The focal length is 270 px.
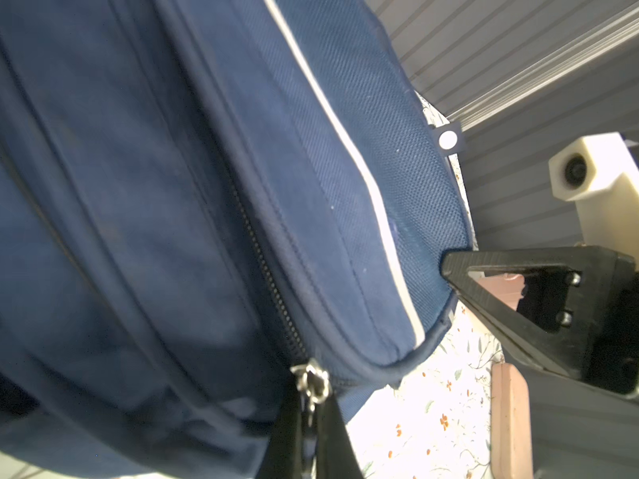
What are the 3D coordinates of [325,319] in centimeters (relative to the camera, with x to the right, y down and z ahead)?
(0.1, 2.1, 7.6)

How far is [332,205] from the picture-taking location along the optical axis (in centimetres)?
9.5

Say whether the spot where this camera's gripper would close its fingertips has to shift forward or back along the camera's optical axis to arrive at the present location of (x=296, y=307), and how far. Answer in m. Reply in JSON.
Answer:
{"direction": "back", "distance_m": 0.018}

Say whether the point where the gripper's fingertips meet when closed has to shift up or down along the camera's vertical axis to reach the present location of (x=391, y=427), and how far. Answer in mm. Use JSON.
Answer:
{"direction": "down", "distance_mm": 140}

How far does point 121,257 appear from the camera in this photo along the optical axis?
0.213ft

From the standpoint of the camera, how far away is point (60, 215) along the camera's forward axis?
0.061 meters

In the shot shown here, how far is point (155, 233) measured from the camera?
6.9 cm

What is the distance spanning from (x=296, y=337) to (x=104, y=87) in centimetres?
8.2

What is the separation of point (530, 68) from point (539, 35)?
0.076 m

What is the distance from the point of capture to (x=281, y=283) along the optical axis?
0.075 metres

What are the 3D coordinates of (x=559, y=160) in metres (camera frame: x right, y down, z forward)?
(0.164, -0.051, 0.193)

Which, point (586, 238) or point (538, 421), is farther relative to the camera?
point (538, 421)

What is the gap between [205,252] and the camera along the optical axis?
76mm

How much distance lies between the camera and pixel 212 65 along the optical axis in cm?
6.9

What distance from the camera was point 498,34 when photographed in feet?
1.746

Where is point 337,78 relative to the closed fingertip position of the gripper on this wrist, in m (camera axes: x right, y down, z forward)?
(0.014, -0.123, 0.035)

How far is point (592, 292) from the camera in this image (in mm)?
150

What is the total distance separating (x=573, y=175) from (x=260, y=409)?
0.755ft

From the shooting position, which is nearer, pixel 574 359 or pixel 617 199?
pixel 574 359

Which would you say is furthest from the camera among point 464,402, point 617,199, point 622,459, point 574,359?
point 622,459

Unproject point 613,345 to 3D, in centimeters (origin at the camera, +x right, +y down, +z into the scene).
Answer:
(14.5, 4.9, 14.1)

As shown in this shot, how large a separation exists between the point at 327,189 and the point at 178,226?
0.164ft

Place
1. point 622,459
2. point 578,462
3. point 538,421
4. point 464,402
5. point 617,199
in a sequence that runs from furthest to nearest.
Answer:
point 538,421
point 578,462
point 622,459
point 464,402
point 617,199

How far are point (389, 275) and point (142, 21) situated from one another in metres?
0.111

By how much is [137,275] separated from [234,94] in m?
0.051

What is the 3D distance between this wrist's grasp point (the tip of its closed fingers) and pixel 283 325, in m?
0.032

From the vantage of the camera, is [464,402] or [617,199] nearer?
[617,199]
